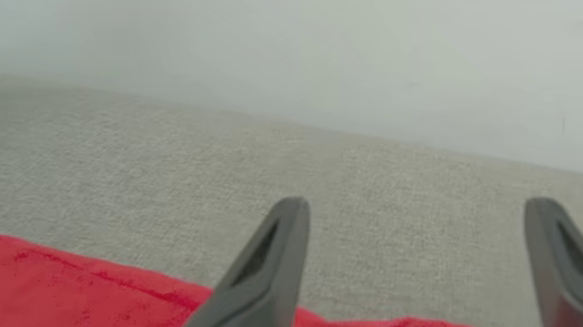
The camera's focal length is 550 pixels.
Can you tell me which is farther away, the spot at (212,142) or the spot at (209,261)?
spot at (212,142)
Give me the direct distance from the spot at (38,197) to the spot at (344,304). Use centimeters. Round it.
17
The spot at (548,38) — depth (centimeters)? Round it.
48
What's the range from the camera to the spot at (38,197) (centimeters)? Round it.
31
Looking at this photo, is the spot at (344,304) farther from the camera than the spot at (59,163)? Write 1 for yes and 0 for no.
0
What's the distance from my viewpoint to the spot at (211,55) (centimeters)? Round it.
60
